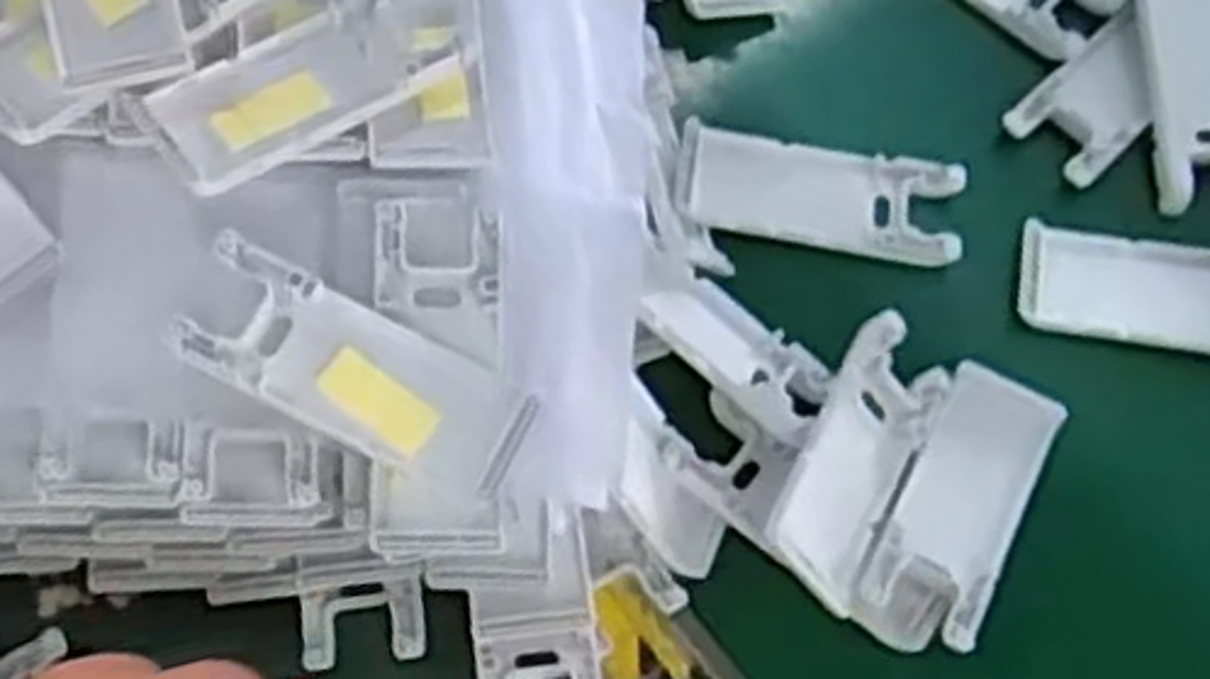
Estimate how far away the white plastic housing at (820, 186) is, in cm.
56.2
